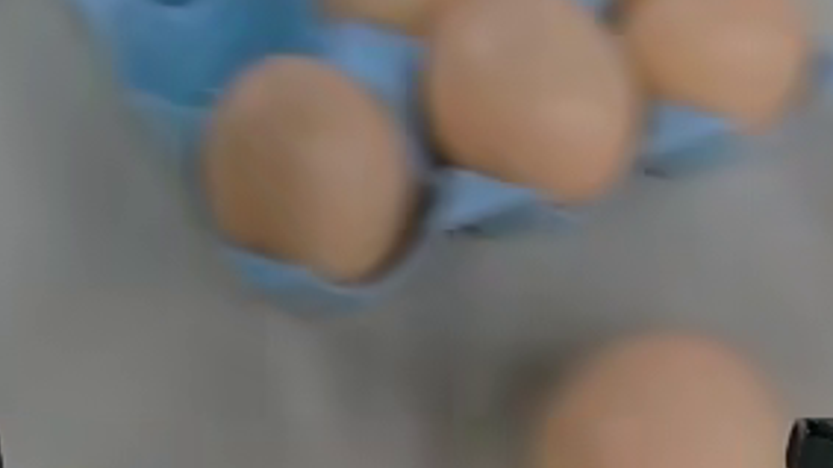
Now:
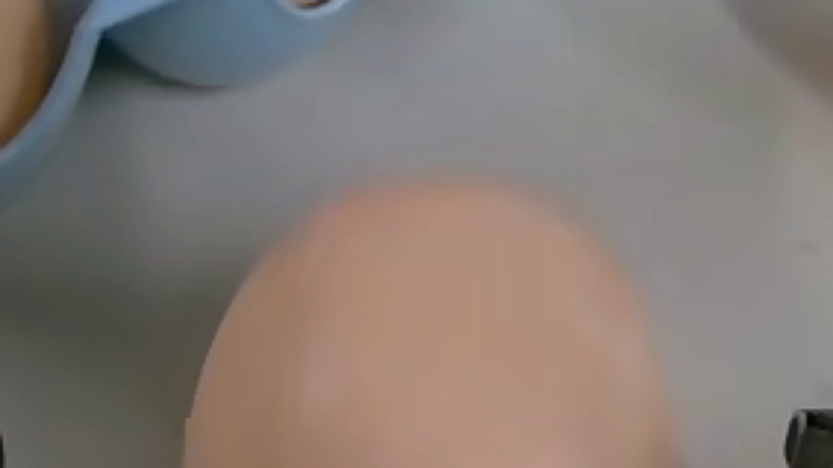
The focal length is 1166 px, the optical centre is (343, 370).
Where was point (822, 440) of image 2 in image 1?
on the gripper
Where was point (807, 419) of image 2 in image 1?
on the gripper
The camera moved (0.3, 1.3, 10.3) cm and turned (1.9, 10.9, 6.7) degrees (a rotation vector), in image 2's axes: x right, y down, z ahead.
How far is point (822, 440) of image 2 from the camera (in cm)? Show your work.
Same point in image 1: it moves with the camera, so can't triangulate
Depth ≈ 9.9 cm
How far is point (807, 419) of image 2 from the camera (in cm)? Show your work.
Same point in image 1: it moves with the camera, so can't triangulate
Depth ≈ 10.2 cm
